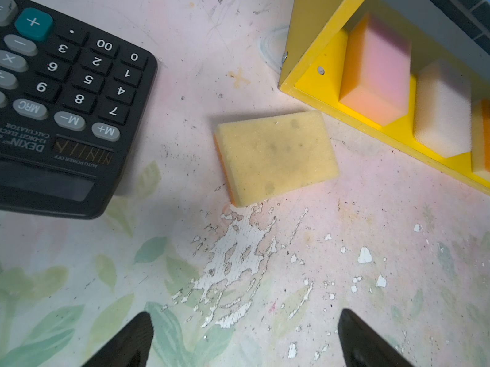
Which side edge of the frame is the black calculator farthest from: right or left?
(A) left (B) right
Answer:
(B) right
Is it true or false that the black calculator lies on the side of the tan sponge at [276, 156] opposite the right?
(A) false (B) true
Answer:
(B) true
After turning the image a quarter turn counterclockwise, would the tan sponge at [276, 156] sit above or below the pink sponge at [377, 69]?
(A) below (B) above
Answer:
(A) below
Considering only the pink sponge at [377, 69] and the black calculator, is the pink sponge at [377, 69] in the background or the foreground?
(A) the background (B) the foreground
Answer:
(A) the background
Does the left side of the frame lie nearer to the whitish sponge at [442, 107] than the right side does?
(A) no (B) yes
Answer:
(A) no
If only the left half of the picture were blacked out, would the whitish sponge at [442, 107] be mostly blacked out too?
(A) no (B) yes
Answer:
(A) no
